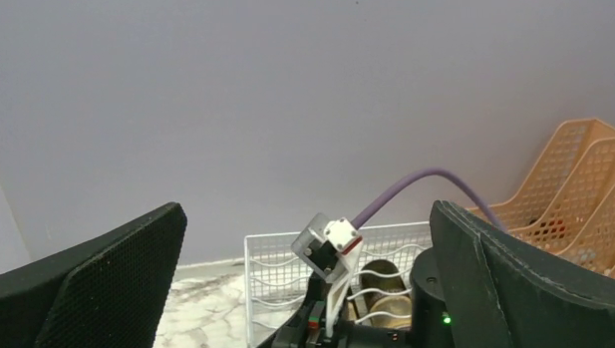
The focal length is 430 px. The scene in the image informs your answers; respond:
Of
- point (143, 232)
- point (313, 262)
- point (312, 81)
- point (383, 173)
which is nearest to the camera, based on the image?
point (143, 232)

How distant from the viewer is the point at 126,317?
108 mm

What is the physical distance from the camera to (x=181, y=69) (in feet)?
2.15

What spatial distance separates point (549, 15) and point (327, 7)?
395 mm

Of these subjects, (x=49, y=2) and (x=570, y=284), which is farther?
(x=49, y=2)

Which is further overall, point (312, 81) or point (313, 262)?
point (312, 81)

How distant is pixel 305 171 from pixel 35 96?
17.18 inches

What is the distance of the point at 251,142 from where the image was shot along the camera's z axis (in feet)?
2.44

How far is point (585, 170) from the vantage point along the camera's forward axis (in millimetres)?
786

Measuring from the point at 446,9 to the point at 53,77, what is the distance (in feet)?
1.98

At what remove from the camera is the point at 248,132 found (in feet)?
2.40

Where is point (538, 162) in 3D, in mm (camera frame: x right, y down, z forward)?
(470, -24, 852)

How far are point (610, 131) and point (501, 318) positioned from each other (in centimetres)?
89.7

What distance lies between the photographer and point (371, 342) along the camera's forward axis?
312mm

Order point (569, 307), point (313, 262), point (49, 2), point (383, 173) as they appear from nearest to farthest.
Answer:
point (569, 307) → point (313, 262) → point (49, 2) → point (383, 173)

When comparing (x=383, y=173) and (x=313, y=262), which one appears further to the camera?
(x=383, y=173)

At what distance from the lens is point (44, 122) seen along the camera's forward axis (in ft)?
2.19

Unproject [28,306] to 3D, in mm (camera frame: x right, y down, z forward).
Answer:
(-46, 22, 73)

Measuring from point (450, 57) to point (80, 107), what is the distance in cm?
59.9

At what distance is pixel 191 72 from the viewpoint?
66.1 centimetres

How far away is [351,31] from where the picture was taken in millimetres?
667

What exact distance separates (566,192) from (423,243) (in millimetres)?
295

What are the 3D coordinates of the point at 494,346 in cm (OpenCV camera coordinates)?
(4.2, 3.9, 9.7)
